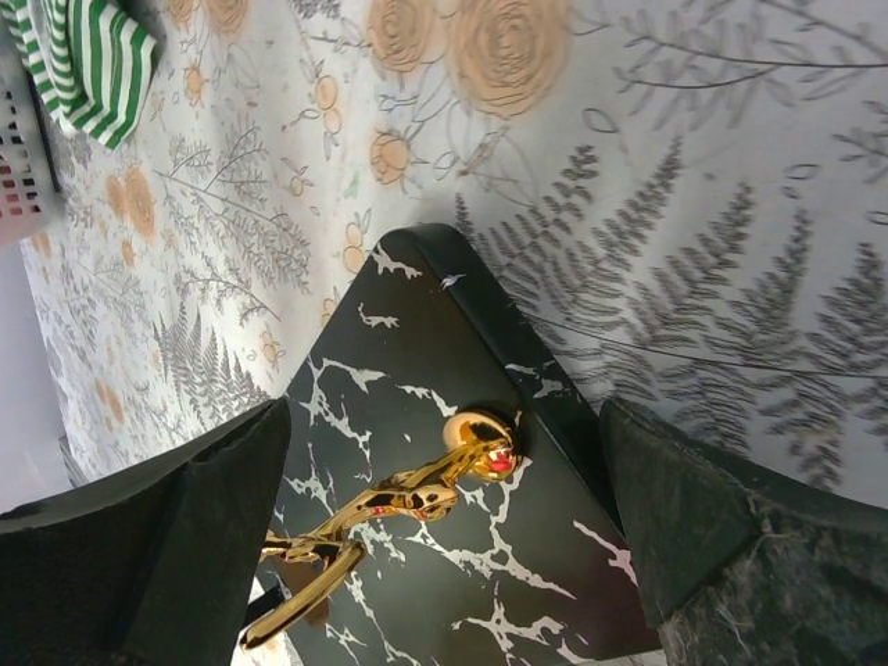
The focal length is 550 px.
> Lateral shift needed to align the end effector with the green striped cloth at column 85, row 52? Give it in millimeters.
left 184 millimeters
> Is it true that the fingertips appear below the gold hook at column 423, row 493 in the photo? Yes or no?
no
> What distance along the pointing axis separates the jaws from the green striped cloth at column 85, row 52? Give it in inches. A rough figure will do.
8 inches
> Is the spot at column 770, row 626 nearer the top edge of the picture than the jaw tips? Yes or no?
no
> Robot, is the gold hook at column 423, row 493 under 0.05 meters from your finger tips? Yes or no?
yes
